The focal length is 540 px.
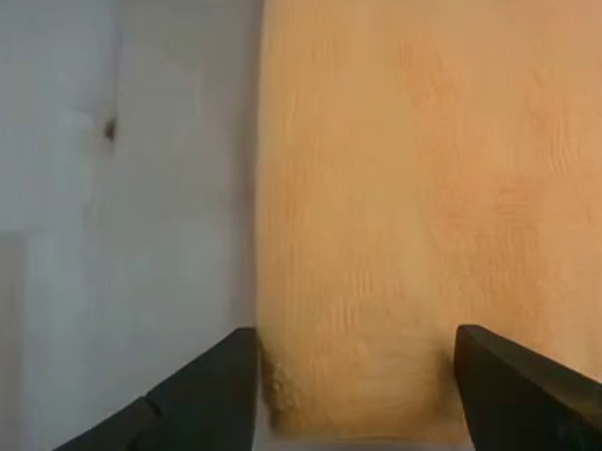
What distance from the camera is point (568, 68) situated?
5.80 inches

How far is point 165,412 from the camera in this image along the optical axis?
0.220 ft

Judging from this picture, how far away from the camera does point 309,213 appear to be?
123mm

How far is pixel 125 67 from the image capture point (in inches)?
5.44

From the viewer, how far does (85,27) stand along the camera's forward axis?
0.14 metres

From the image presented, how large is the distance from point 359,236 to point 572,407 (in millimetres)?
62

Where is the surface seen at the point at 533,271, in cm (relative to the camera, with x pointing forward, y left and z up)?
(12.9, -5.6, -1.1)

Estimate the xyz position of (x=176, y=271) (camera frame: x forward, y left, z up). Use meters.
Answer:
(0.125, 0.029, -0.011)

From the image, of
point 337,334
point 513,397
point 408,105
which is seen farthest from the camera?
point 408,105

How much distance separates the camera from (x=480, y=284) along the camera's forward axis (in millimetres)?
125

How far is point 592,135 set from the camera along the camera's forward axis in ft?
0.47

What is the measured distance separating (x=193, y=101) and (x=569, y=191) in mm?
98

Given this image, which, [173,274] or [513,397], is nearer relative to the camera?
[513,397]

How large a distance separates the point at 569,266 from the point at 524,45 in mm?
61

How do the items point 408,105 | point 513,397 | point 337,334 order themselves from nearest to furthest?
point 513,397 < point 337,334 < point 408,105

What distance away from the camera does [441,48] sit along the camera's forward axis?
0.467ft

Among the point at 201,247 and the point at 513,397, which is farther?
the point at 201,247

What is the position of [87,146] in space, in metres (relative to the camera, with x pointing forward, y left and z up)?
(0.131, 0.051, 0.019)

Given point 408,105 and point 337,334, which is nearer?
point 337,334

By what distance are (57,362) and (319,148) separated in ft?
0.25

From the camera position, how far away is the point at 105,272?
4.82 inches

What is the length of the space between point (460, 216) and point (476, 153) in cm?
1.8

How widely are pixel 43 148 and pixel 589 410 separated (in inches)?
4.86
